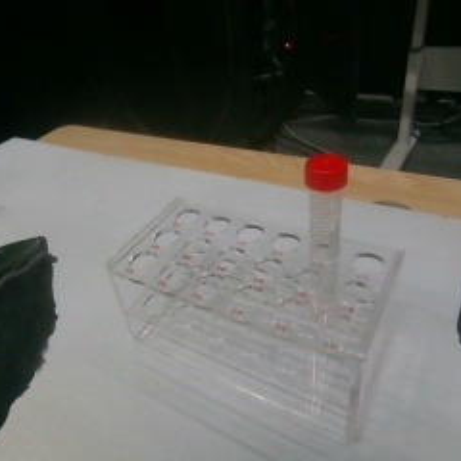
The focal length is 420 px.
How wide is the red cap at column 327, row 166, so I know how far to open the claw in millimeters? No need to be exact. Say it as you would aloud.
nineteen millimetres
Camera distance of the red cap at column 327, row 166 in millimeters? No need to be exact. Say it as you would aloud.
two hundred two millimetres
